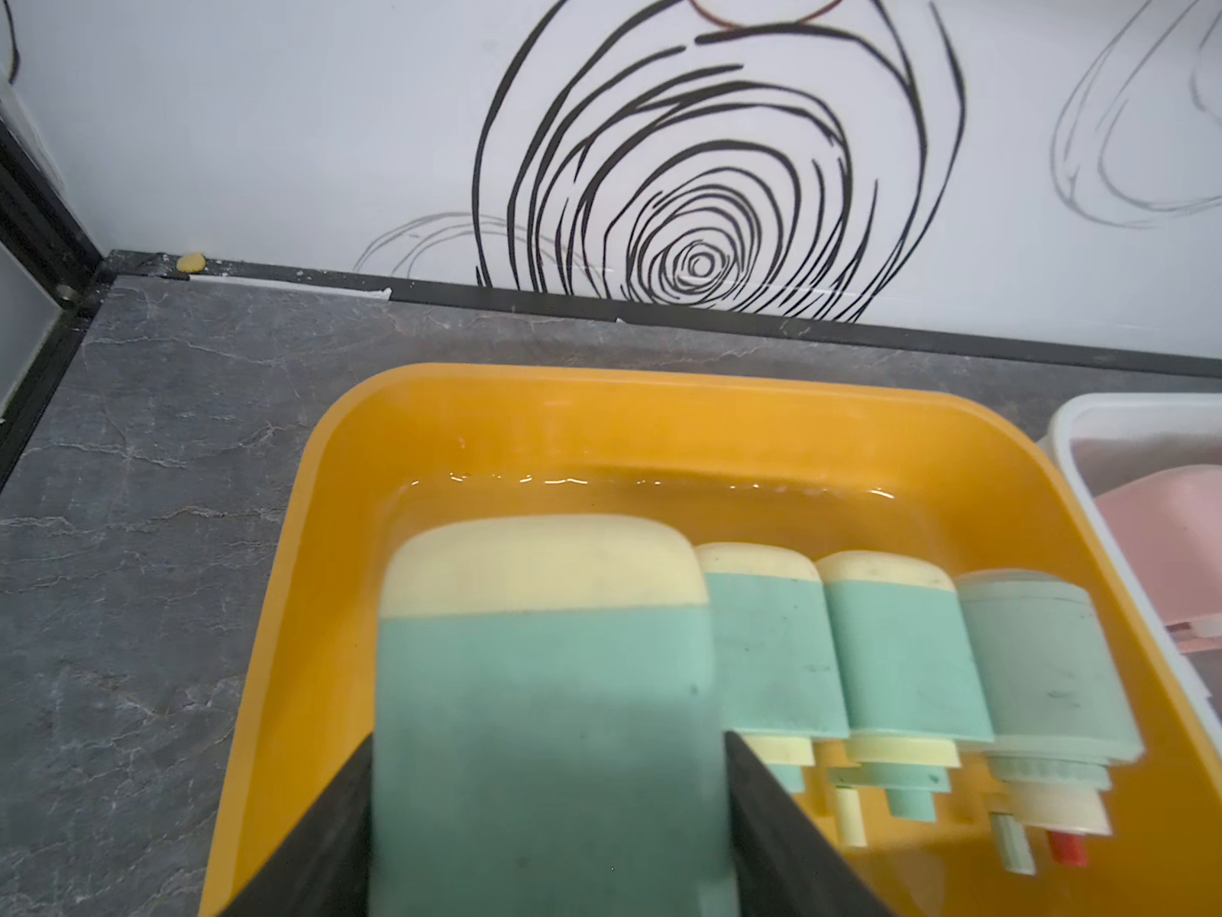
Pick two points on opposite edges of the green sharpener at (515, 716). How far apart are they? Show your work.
True size ≈ 5.1 cm
Opposite edges: (376, 716), (717, 716)
Size in pixels = 717 − 376 = 341 px
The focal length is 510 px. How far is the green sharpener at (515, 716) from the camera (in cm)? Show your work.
Depth = focal length × true size ÷ size in pixels = 510 × 5.1 ÷ 341 = 7.6 cm
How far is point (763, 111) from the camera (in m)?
0.298
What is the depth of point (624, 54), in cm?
27.5
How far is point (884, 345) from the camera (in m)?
0.406
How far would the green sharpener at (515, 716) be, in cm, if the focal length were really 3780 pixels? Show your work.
Depth = focal length × true size ÷ size in pixels = 3780 × 5.1 ÷ 341 = 56.5 cm
